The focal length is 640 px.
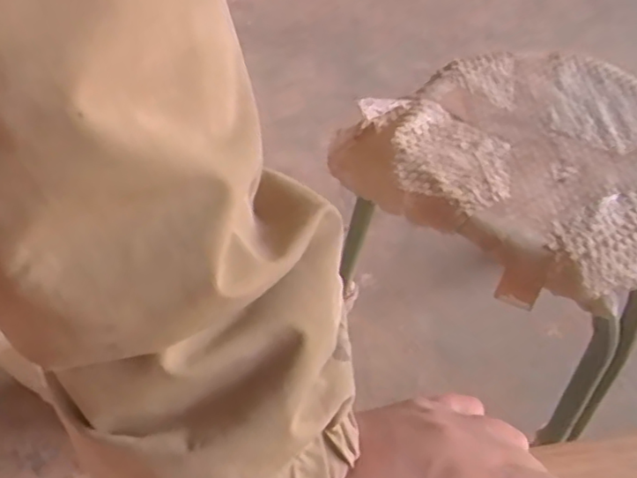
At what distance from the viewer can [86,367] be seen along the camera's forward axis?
6.88 inches

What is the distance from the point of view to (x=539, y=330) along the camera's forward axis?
1005 mm

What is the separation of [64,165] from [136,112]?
0.02 meters

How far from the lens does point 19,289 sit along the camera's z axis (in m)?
0.15

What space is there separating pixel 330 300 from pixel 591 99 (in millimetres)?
605

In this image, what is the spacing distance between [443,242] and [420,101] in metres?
0.41

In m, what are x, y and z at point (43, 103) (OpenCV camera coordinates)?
(-0.056, -0.027, 0.130)

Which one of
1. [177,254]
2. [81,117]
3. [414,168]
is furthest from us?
[414,168]

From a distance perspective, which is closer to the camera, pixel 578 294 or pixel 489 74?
pixel 578 294

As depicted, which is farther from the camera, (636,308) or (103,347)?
(636,308)

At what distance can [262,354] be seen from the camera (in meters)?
0.18

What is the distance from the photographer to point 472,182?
0.61m

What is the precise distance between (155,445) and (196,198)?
0.251ft

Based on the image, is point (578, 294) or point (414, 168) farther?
point (414, 168)

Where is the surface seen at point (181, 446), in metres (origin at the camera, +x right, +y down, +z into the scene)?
(-0.038, 0.059, 0.180)

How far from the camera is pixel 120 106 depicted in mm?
140

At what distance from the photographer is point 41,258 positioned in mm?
151

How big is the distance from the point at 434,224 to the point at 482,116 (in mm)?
138

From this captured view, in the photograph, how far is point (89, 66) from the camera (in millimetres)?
132

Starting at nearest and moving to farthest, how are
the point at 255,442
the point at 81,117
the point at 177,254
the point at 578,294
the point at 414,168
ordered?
the point at 81,117
the point at 177,254
the point at 255,442
the point at 578,294
the point at 414,168

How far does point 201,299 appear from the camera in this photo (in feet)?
0.52

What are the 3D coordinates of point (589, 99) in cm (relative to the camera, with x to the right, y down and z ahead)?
(29.7, -15.3, 69.2)
